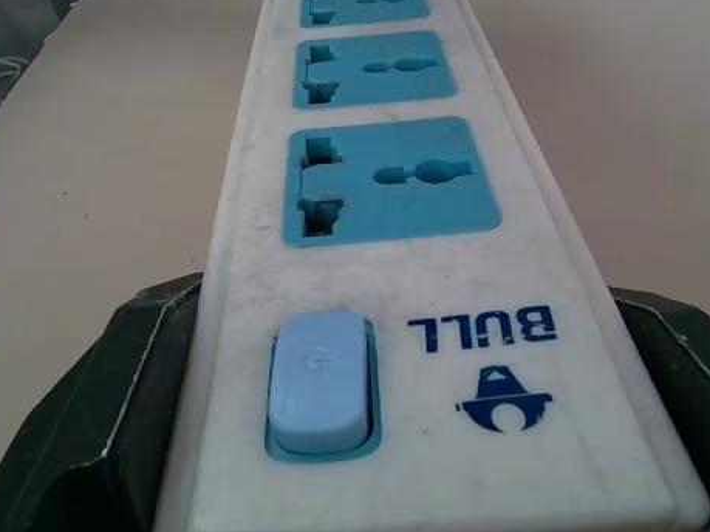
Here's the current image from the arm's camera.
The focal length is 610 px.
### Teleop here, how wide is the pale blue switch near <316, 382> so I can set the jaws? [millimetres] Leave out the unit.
10

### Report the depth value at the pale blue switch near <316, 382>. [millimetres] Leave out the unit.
66

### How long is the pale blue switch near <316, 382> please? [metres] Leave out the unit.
0.016

